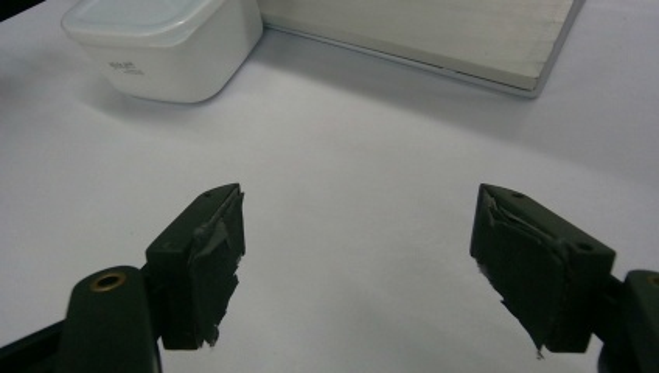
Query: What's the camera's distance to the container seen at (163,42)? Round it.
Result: 8 inches
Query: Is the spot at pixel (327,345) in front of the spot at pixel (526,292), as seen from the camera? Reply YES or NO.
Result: NO
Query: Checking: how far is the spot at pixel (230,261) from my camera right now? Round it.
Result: 3 inches
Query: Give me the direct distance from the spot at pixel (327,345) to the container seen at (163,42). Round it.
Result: 8 inches
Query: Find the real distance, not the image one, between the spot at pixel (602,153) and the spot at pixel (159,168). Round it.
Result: 11 inches
